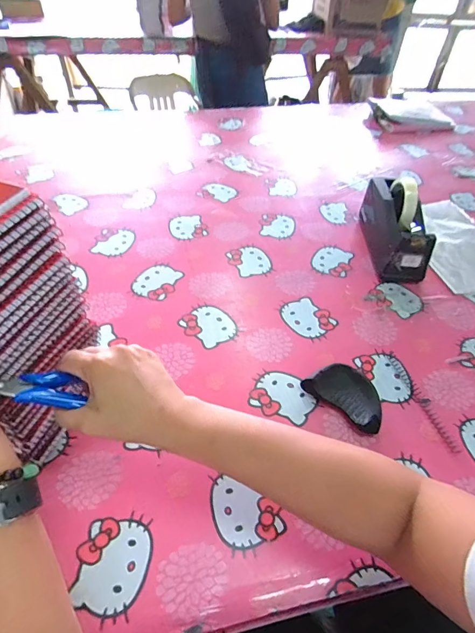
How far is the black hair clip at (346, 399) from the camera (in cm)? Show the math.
Opposite edges: (302, 380), (377, 433)
Actual span ≈ 12.2 cm
Span in pixels = √((377 − 302)² + (433 − 380)²) = 92 px
Focal length ≈ 370 px
Depth = focal length × actual span ÷ span in pixels = 370 × 12.2 ÷ 92 = 49.1 cm
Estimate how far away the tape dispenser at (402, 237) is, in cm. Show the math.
Opposite edges: (380, 177), (414, 283)
Actual span ≈ 20.3 cm
Span in pixels = √((414 − 380)² + (283 − 177)²) = 111 px
Depth = focal length × actual span ÷ span in pixels = 370 × 20.3 ÷ 111 = 67.7 cm
